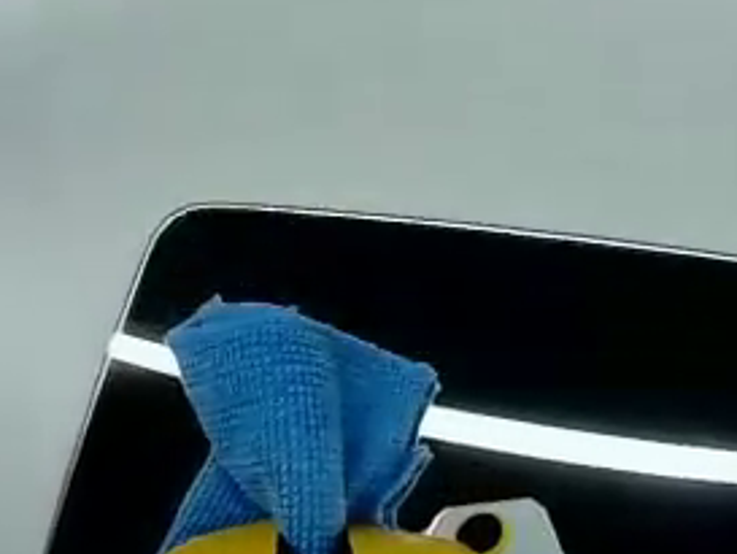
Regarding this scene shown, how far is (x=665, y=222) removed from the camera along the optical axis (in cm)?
15.4

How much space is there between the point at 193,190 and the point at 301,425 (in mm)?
119

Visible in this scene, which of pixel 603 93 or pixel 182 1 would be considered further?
pixel 182 1

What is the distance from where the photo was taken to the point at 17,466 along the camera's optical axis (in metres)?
0.16

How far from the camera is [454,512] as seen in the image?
12.7 cm

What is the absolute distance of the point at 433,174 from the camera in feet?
0.58

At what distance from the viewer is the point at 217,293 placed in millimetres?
168

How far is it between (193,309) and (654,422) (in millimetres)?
135

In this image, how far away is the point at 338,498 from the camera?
10.2 centimetres

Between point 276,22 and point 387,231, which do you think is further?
point 276,22

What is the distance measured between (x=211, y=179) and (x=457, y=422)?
4.72 inches

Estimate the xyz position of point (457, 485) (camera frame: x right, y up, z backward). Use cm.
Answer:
(2.3, -5.0, -13.1)

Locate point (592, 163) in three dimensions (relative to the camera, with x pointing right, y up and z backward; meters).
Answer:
(0.072, 0.035, -0.168)

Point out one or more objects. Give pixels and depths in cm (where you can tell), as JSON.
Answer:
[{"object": "blue cleaning cloth", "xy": [298, 409], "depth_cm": 10.5}, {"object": "rectangular mirror", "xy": [627, 347]}]

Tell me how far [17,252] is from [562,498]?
0.22 metres

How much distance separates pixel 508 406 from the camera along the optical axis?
13.7cm

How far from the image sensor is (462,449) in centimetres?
13.5
